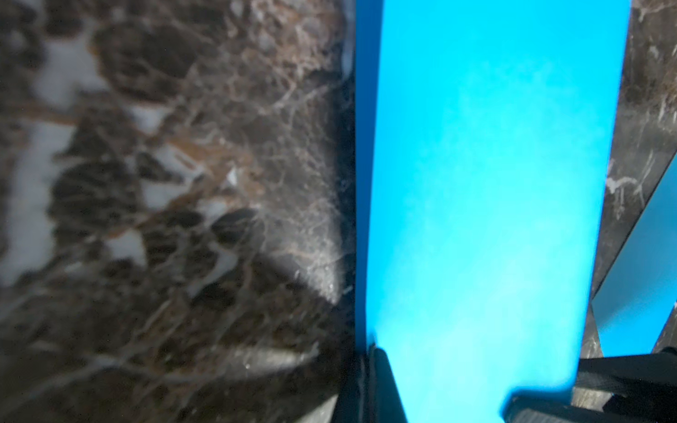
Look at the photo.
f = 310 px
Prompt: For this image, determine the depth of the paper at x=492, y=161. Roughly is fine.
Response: 89 millimetres.

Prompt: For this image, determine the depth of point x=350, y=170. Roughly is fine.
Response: 81 millimetres.

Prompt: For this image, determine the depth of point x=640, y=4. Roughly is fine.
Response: 137 millimetres.

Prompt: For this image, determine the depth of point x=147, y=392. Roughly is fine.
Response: 71 millimetres.

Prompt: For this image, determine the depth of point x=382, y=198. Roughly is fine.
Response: 82 millimetres.

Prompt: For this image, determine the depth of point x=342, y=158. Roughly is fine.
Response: 79 millimetres.

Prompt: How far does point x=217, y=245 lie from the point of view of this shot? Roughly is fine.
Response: 70 millimetres.

